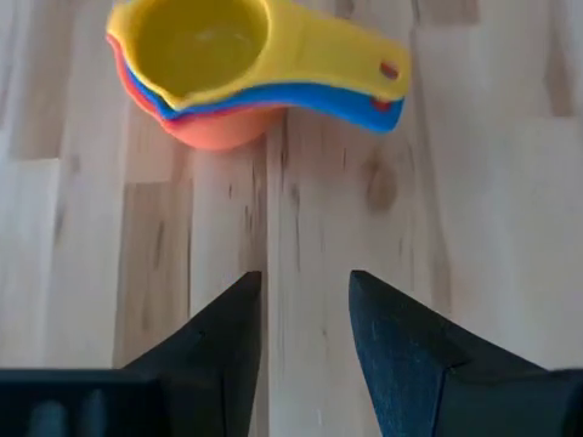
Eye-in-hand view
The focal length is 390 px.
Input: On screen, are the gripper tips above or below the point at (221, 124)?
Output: Below.
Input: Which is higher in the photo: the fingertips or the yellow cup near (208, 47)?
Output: The yellow cup near (208, 47).
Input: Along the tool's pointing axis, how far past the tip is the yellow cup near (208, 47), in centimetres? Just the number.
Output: 12.6
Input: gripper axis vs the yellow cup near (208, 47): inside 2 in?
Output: No.
